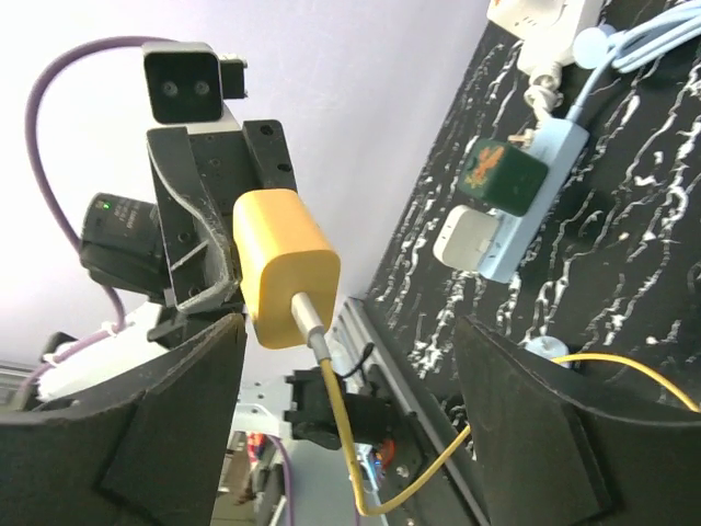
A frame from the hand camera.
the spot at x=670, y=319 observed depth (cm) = 30.3
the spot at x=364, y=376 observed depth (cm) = 67.8
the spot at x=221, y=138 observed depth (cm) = 24.8
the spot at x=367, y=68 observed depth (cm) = 69.0
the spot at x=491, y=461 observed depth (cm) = 10.9
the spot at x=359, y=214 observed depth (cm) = 78.5
